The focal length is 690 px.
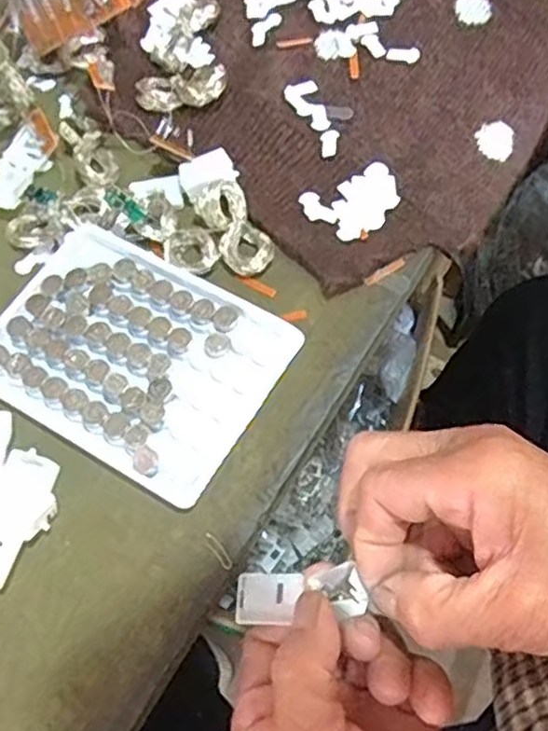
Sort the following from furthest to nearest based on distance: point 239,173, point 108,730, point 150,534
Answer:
point 239,173 > point 150,534 > point 108,730

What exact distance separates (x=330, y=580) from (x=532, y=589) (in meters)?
0.087

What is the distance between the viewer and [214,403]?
30.7 centimetres

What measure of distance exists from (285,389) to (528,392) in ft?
0.883

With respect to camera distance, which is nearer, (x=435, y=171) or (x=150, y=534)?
(x=150, y=534)

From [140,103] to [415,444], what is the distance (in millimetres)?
244

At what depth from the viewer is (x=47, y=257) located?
0.354 metres

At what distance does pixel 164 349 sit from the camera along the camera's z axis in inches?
12.49

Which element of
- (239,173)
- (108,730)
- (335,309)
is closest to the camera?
(108,730)

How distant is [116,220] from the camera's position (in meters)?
0.358

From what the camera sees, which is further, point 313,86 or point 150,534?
point 313,86

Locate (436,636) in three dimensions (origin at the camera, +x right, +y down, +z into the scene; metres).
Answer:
(0.054, 0.090, 0.224)

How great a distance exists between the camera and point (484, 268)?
1.008 meters

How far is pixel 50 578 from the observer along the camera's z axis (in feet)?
0.940

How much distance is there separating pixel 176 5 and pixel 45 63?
0.083 m

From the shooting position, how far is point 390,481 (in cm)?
23.8

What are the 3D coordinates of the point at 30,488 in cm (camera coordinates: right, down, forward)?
(-10.1, 5.1, 29.6)

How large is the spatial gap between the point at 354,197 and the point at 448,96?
0.082 metres

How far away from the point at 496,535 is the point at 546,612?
2.8 centimetres

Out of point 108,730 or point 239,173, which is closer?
point 108,730

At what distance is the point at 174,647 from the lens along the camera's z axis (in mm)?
268

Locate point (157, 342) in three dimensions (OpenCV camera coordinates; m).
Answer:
(-0.052, -0.010, 0.319)

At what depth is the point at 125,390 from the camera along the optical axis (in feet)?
1.014
